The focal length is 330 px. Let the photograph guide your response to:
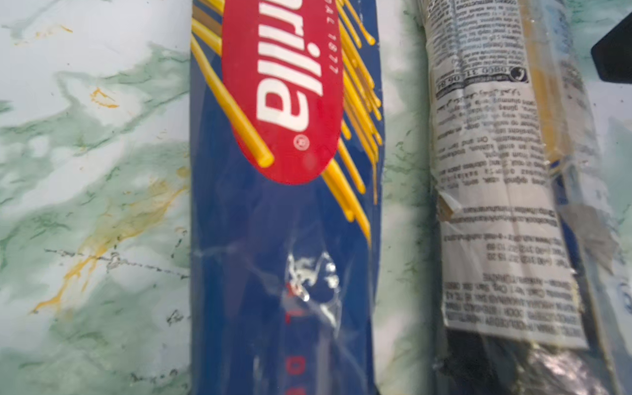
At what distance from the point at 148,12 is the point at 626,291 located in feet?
0.671

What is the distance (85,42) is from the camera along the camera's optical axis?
0.128m

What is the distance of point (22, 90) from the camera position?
0.386 ft

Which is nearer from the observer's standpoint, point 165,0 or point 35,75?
point 35,75

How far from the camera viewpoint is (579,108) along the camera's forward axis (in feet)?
0.435

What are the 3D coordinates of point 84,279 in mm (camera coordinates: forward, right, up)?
(108, -79, -26)

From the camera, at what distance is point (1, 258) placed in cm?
10.3

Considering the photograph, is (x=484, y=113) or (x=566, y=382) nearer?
(x=566, y=382)

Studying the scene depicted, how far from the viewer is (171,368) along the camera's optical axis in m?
0.108

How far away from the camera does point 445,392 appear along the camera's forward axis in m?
0.115

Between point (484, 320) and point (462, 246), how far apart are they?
0.022 m

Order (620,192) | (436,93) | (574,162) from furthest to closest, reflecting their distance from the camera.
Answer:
(620,192), (436,93), (574,162)

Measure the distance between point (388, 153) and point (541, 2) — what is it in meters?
0.086

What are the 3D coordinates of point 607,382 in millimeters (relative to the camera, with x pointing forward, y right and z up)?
(101, 76, -45)

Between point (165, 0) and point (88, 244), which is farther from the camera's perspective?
point (165, 0)

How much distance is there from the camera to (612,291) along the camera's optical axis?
0.366ft

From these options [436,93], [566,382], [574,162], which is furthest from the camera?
[436,93]

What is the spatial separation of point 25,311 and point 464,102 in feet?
0.556

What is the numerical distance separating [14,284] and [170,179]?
59 mm

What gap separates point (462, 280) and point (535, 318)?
20 millimetres

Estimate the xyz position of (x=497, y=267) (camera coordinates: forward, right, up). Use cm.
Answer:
(11.2, 5.6, -2.0)

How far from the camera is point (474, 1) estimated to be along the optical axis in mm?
142

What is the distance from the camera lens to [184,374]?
0.109m
